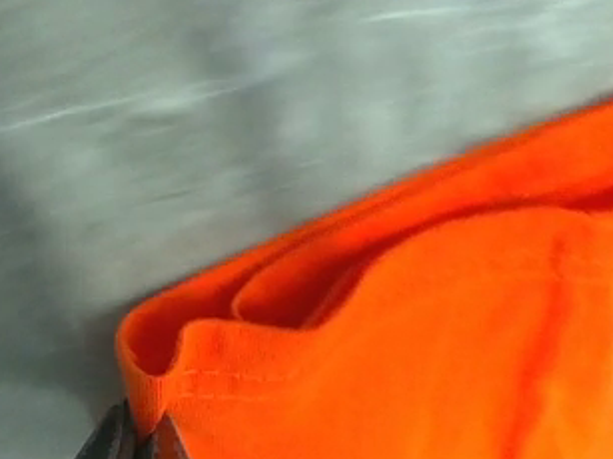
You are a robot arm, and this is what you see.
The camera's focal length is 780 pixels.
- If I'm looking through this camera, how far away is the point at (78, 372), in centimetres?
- 14.4 centimetres
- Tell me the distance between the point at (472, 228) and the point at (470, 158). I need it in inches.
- 0.6 inches
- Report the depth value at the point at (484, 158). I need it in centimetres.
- 16.9 centimetres
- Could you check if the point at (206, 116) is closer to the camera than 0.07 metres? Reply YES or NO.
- NO
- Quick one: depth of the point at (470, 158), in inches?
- 6.6 inches
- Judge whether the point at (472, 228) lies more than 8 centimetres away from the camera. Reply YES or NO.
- YES
